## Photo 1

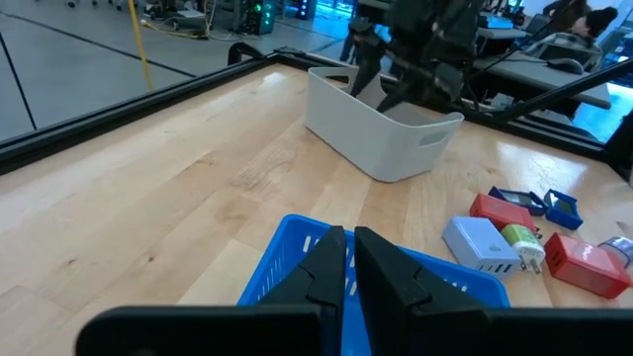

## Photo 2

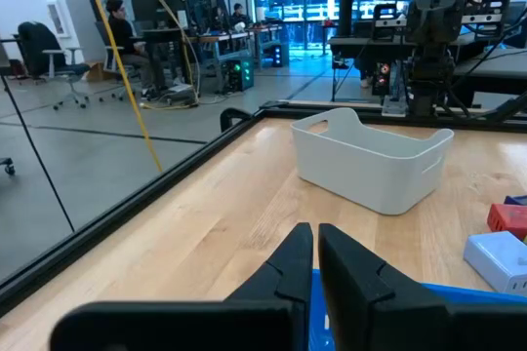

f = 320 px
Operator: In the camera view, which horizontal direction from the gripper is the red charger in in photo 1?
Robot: right
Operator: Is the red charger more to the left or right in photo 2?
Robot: right
